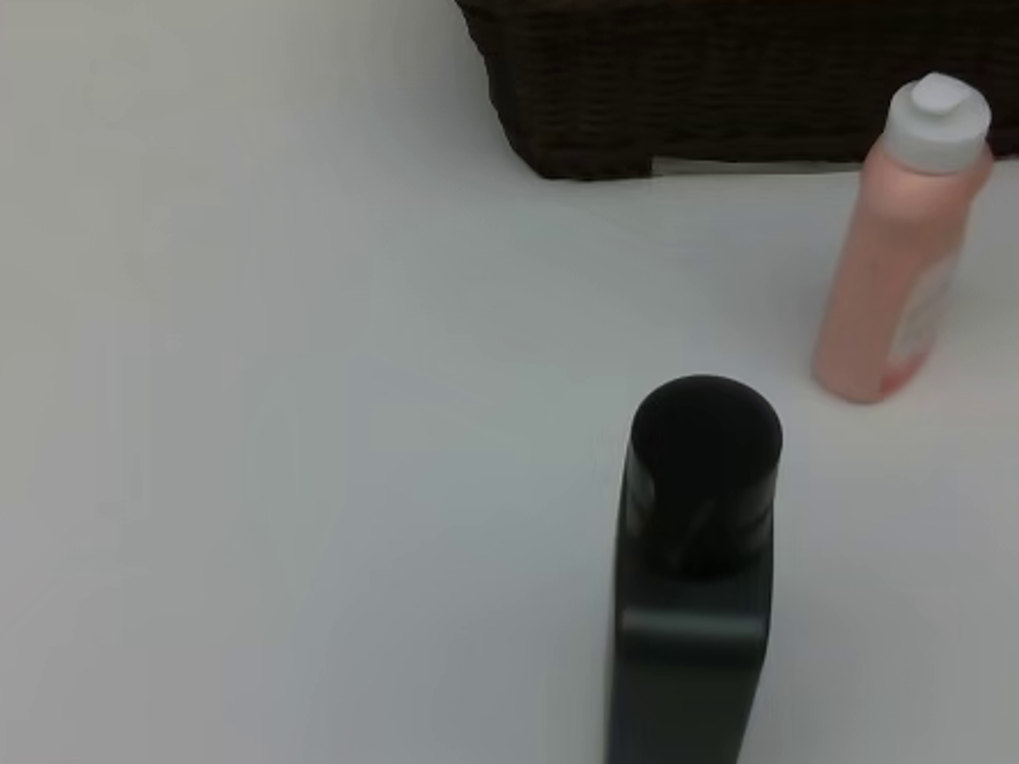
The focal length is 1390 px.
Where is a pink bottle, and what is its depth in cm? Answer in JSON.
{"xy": [926, 166], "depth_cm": 38.2}
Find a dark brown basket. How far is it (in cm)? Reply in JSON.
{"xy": [641, 37], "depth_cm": 47.0}
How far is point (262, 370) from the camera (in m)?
0.477
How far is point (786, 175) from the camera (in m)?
0.541
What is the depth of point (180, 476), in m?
0.449
